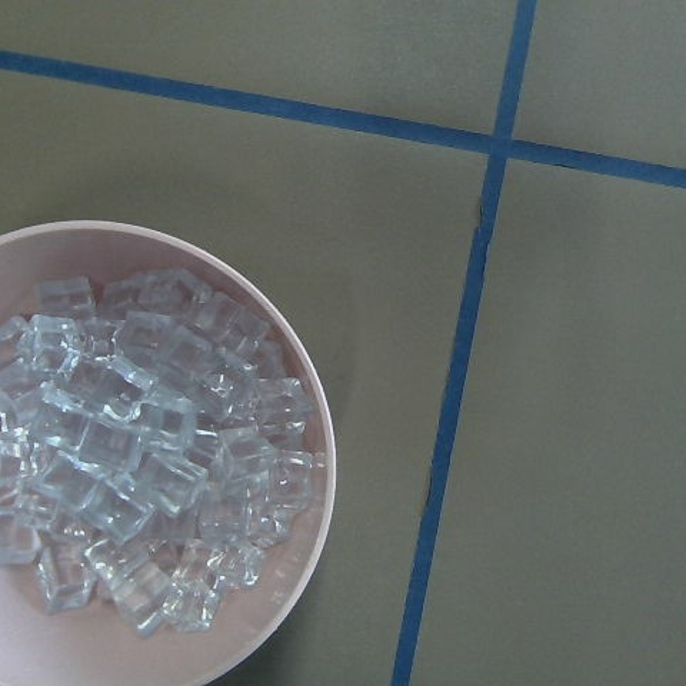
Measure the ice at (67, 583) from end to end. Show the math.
True span: about 3.3 cm
Endpoints: (55, 544), (75, 608)
Apparent span = sqrt((75 - 55)^2 + (608 - 544)^2) = 67 px
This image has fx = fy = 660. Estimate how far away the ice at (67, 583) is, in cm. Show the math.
Distance from the camera = focal length * true span / apparent span = 660 * 3.3 / 67 = 32.5 cm
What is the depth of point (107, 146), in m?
0.36
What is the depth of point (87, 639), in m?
0.31
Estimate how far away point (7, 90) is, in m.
0.36
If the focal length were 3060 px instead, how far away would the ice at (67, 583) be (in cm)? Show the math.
Distance from the camera = focal length * true span / apparent span = 3060 * 3.3 / 67 = 150.7 cm
